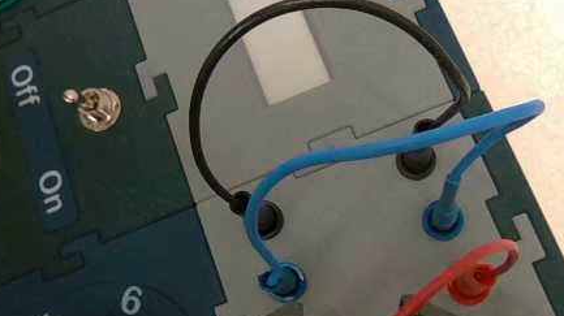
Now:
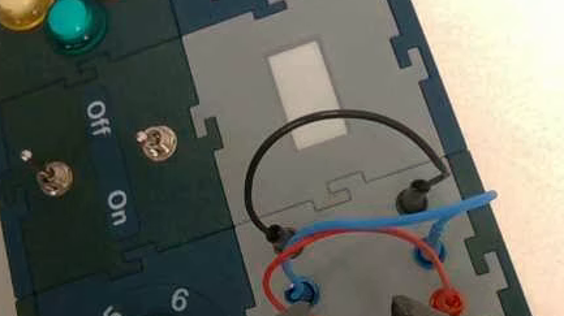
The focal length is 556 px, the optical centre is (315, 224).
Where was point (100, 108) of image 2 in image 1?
[27, 73]
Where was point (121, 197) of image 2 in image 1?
[55, 178]
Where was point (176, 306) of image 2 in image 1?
[127, 308]
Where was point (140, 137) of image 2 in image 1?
[74, 103]
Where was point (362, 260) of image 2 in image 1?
[358, 235]
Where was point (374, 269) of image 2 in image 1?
[374, 246]
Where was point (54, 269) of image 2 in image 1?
out of view
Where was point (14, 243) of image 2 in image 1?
out of view
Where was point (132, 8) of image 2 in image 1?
out of view
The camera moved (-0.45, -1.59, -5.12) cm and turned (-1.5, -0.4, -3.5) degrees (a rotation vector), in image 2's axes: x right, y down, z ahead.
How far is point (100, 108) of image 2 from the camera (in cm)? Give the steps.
In image 1: (27, 73)
Lens distortion: small
Without the rotation = (27, 73) rotated by (1.5, 0.4, 3.5) degrees = (40, 41)
Parallax in y = 41 - 108 = -67 px
Pixels from centre = 41 - 224 = -183 px
Depth = (focal length * move down - pixels from centre * move ahead) / parallax = (556 * (-1.59) - (-183) * (-5.12)) / (-67) = (-884.04 - 936.96) / (-67) = -1821 / (-67) = 27.2 cm
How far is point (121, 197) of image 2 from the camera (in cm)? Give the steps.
In image 1: (55, 178)
Lens distortion: small
Without the rotation = (55, 178) rotated by (1.5, 0.4, 3.5) degrees = (63, 148)
Parallax in x = 63 - 121 = -58 px
Pixels from centre = 63 - 315 = -252 px
Depth = (focal length * move right - pixels from centre * move ahead) / parallax = (556 * (-0.45) - (-252) * (-5.12)) / (-58) = (-250.2 - 1290.24) / (-58) = -1540.44 / (-58) = 26.6 cm
